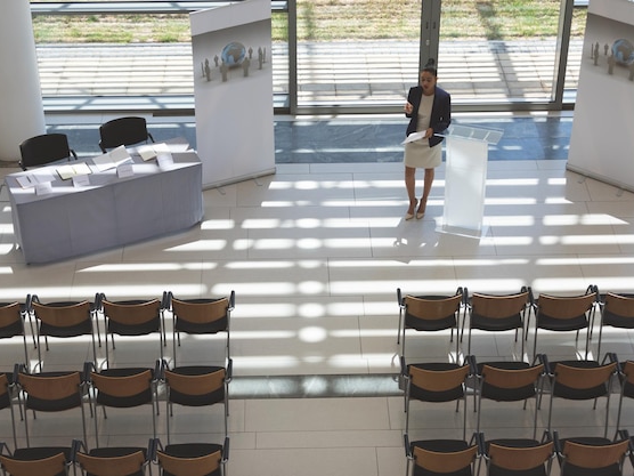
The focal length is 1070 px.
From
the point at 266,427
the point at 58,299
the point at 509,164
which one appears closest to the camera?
the point at 266,427

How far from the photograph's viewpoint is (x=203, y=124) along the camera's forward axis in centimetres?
1147

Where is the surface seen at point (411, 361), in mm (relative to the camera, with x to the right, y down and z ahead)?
(804, 1052, 9186)

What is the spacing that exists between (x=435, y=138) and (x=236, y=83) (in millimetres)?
2237

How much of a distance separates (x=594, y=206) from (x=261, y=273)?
3766mm

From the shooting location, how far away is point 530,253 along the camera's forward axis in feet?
35.1

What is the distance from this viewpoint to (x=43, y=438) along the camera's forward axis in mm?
8328

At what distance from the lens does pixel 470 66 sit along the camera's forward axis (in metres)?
14.0

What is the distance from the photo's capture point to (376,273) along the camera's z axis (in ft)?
34.0

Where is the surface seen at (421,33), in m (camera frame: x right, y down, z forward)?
(1.32, -2.59, 13.64)

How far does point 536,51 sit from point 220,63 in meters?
4.72

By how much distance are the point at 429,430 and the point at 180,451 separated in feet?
6.65

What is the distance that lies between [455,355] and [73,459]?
11.4 feet

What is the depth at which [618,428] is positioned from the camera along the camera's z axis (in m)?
8.39

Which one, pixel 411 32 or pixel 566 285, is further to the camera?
pixel 411 32

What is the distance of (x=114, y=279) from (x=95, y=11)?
4433 millimetres

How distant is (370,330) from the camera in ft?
31.3

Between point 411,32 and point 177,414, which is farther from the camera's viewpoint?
point 411,32

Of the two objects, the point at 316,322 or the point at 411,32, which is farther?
the point at 411,32

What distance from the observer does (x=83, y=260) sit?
1055cm

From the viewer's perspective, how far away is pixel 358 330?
31.3 ft

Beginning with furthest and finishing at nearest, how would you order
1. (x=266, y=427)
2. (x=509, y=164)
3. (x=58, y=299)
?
(x=509, y=164), (x=58, y=299), (x=266, y=427)

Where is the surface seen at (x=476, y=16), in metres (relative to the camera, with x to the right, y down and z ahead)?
(2.01, -2.80, 13.60)
